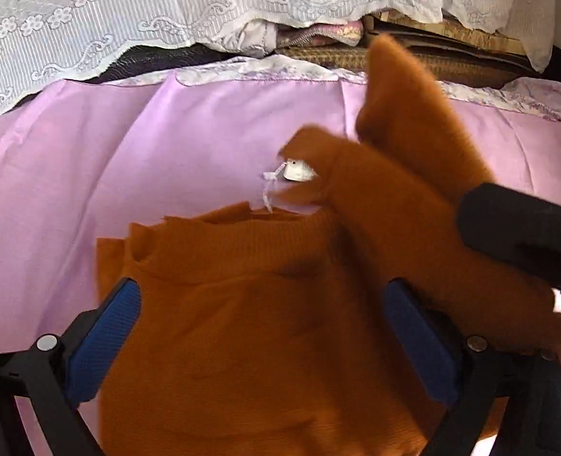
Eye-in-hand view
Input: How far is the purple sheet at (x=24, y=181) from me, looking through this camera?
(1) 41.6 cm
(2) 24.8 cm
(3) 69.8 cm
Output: (2)
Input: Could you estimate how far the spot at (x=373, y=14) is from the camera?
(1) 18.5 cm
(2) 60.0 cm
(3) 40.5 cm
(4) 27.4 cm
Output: (3)
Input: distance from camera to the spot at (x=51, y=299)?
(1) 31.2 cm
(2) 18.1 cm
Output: (2)
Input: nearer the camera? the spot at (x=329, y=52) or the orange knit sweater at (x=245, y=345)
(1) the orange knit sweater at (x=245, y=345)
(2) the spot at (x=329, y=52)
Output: (1)
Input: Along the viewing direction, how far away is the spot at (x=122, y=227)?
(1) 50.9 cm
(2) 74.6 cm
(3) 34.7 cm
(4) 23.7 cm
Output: (4)
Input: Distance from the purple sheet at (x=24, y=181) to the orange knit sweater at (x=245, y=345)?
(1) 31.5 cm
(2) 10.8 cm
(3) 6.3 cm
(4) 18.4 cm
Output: (1)
